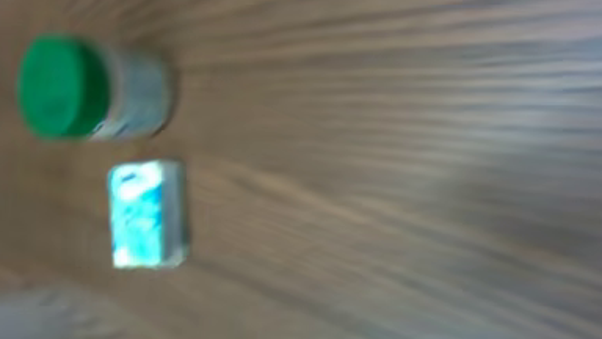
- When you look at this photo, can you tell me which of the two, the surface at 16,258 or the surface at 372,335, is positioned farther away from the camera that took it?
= surface at 16,258
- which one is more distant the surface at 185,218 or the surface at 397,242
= surface at 185,218
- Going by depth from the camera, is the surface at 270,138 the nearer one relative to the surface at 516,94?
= no
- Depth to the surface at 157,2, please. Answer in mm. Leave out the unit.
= 378
